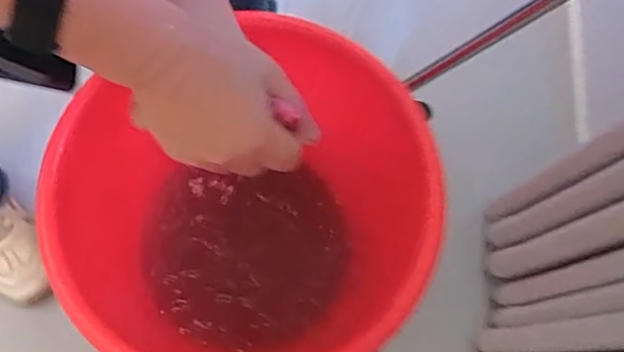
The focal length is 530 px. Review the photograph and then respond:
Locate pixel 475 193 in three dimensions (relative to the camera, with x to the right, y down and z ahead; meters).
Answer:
(0.240, 0.028, 0.833)

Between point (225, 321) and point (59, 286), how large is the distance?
0.278 meters

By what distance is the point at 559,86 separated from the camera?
2.745ft

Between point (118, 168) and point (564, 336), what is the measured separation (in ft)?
1.737

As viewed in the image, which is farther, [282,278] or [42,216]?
[282,278]

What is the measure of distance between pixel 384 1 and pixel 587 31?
44.3 cm

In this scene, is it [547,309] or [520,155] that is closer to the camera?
[547,309]

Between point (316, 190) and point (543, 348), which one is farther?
point (316, 190)

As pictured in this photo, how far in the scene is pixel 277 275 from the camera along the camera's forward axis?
68.1 cm

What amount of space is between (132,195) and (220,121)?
1.179ft

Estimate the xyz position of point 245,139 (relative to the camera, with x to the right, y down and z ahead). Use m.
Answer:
(-0.043, -0.023, 0.337)

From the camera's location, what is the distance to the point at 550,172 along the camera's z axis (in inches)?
25.70

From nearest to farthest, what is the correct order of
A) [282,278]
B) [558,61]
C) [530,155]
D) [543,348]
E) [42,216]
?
[42,216]
[543,348]
[282,278]
[530,155]
[558,61]

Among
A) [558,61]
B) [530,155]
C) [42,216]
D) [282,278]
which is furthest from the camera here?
[558,61]

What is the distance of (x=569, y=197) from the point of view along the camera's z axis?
0.591 m

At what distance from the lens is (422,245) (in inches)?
18.66

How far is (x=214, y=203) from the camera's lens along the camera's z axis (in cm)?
69.5

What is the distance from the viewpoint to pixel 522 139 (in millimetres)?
817

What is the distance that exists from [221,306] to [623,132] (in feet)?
1.554

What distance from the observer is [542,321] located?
62.8cm

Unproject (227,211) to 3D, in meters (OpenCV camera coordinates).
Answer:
(-0.114, 0.047, 0.700)

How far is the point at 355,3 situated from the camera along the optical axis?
1227mm

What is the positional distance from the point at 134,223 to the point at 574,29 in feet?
2.376
